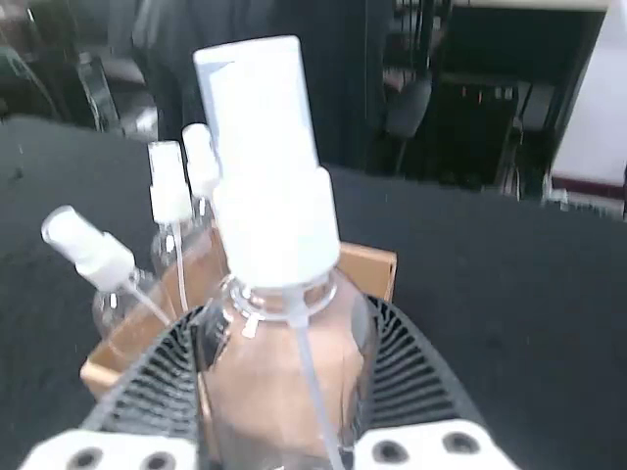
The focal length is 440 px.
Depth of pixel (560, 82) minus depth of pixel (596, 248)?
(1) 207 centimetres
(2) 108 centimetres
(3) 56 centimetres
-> 2
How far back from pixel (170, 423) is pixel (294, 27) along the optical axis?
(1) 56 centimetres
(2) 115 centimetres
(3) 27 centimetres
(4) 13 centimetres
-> 1
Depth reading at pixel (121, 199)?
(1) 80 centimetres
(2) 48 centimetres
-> 2
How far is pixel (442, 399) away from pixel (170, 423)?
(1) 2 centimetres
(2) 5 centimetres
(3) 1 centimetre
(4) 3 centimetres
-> 2
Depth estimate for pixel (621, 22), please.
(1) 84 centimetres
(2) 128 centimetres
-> 2
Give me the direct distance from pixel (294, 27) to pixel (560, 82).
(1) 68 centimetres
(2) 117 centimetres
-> 2
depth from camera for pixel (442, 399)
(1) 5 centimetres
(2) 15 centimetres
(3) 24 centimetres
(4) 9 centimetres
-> 4
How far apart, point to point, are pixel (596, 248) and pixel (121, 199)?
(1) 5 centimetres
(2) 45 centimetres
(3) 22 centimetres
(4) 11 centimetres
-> 2
